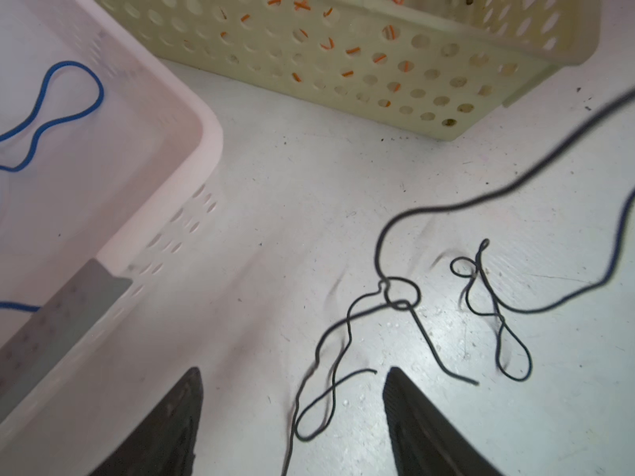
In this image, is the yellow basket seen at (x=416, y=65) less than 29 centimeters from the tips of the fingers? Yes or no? yes
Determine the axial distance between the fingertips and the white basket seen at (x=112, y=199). 10.5 centimeters
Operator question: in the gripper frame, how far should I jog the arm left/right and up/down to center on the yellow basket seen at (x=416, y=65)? right by 6.5 centimeters and up by 9.9 centimeters
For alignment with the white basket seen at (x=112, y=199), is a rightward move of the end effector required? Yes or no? no
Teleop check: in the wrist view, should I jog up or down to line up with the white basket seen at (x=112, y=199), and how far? up by 2.8 centimeters
